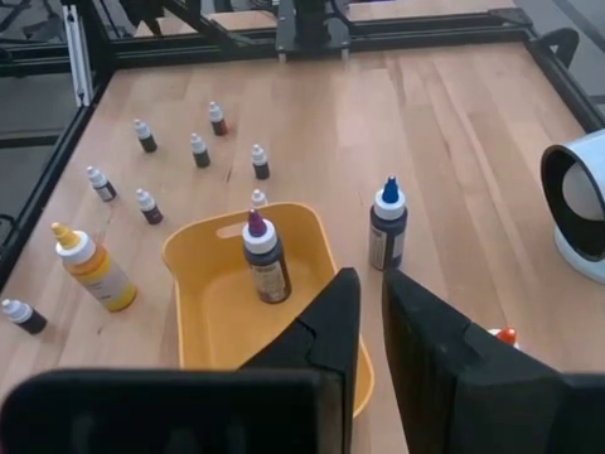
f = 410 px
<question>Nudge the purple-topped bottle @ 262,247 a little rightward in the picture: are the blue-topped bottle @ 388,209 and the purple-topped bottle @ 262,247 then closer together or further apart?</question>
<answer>closer together</answer>
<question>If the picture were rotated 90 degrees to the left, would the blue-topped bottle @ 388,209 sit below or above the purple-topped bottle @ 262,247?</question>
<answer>above</answer>
